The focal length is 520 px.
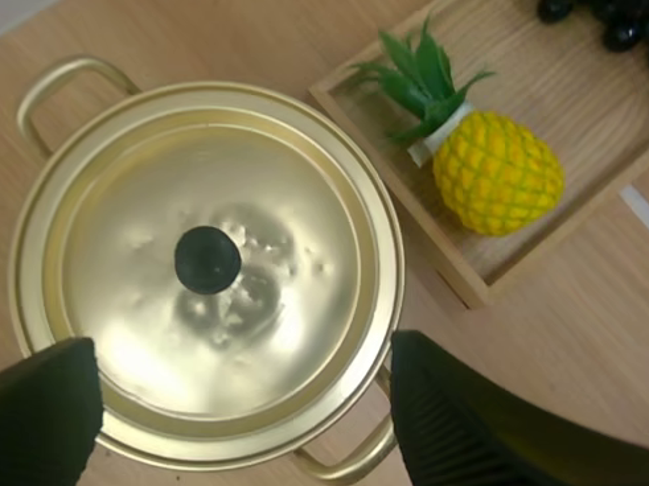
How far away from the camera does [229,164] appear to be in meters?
0.236

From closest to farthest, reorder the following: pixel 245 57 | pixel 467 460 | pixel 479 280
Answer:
pixel 467 460
pixel 479 280
pixel 245 57

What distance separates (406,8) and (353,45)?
1.81 inches

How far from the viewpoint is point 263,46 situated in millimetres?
325

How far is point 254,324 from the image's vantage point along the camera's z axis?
22.2 centimetres

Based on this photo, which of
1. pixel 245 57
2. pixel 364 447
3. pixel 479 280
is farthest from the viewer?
pixel 245 57

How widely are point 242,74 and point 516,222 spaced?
0.185m

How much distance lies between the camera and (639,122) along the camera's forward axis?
34.0 centimetres

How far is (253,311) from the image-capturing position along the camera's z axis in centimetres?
22.2

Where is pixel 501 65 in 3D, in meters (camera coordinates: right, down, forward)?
(0.114, -0.115, 0.334)

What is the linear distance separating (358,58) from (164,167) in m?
0.140

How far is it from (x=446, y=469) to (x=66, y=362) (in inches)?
3.03

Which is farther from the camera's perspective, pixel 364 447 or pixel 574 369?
pixel 574 369

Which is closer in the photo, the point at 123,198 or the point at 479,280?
the point at 123,198

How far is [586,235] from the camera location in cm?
33.1

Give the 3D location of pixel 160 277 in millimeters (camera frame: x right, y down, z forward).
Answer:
(-71, 15, 219)

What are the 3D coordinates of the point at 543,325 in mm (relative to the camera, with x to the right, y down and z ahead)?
(133, 50, 318)

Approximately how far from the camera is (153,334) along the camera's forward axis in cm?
21.7

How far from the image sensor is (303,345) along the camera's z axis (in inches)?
8.89

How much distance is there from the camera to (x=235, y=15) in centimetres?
32.6

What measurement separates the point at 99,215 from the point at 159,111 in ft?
0.180

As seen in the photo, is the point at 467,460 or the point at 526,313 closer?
the point at 467,460

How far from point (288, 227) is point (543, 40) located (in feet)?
0.758
